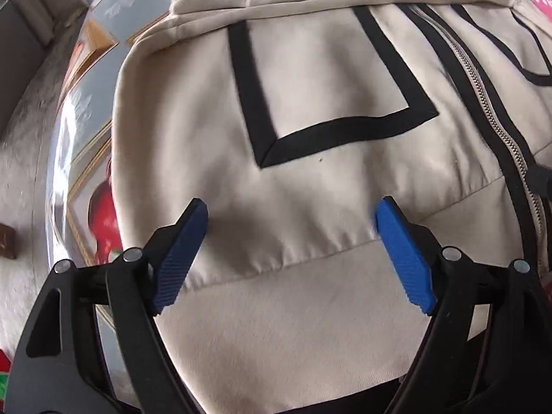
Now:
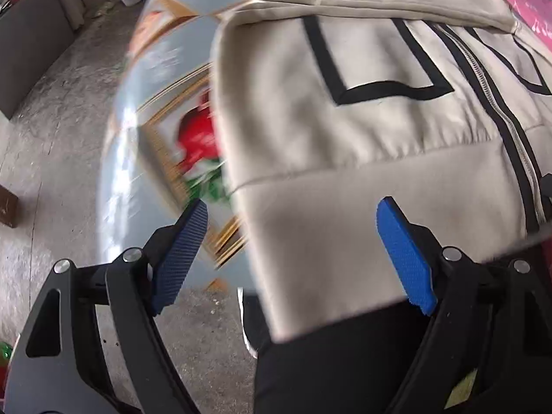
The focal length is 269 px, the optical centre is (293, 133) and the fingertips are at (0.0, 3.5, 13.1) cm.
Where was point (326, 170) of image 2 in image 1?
[237, 280]
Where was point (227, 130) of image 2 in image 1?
[122, 226]
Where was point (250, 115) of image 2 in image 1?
[150, 201]
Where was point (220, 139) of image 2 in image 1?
[121, 234]
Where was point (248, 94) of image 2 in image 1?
[150, 166]
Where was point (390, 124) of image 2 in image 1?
[334, 196]
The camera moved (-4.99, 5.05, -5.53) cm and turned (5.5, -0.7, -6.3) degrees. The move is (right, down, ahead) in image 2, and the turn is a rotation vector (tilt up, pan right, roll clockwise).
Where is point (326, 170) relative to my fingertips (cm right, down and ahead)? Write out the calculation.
Match in image 1: (237, 280)
Lens distortion: too large to triangulate
Depth ≈ 15.8 cm
Right of the camera = (x - centre x) * depth / focal length = (326 - 293) * 15.8 / 269 = 1.9 cm
Down from the camera = (y - centre y) * depth / focal length = (170 - 133) * 15.8 / 269 = 2.2 cm
Offset = (right, down, depth) - fingertips = (1.9, 2.2, 15.8) - (0.0, 3.5, 13.1) = (1.9, -1.3, 2.7) cm
Between the fingers? no
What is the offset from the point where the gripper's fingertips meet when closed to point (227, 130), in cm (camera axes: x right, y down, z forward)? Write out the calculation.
Match in image 1: (122, 226)
Lens distortion: too large to triangulate
Depth ≈ 16.6 cm
Right of the camera = (x - centre x) * depth / focal length = (227 - 293) * 16.6 / 269 = -4.1 cm
Down from the camera = (y - centre y) * depth / focal length = (130 - 133) * 16.6 / 269 = -0.2 cm
Offset = (right, down, depth) - fingertips = (-4.1, -0.2, 16.6) - (0.0, 3.5, 13.1) = (-4.1, -3.7, 3.5) cm
Between the fingers? no
